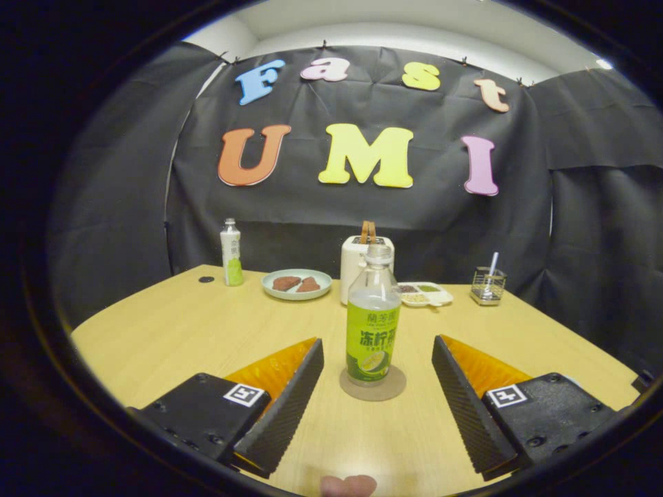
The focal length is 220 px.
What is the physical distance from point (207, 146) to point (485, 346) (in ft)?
3.94

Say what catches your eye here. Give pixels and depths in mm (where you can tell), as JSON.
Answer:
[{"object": "wire holder", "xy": [487, 284]}, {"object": "divided snack tray", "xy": [425, 293], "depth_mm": 558}, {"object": "round brown coaster", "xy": [374, 392], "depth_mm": 227}, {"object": "wooden table", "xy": [170, 331]}, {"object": "clear juice bottle", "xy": [373, 317]}, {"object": "pale plate", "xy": [296, 284], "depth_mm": 626}]

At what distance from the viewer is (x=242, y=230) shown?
2.607ft

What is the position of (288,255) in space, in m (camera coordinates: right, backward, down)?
(-0.156, -0.791, 0.029)

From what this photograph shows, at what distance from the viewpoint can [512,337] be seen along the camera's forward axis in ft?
1.02

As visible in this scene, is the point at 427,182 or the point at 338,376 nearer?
the point at 338,376

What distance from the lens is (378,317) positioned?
0.715ft

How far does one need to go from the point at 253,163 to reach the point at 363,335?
0.81 m

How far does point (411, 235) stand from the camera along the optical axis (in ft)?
2.42

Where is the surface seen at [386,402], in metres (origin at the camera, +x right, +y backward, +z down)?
(0.055, -0.204, 0.220)

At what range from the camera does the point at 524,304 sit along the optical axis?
46.1cm

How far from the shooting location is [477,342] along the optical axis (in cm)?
32.0

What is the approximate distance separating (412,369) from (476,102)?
116.2 centimetres

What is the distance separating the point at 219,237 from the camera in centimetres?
80.3

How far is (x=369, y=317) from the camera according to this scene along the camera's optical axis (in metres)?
0.22

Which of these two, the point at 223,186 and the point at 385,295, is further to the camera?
the point at 223,186

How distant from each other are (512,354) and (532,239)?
28.41 inches
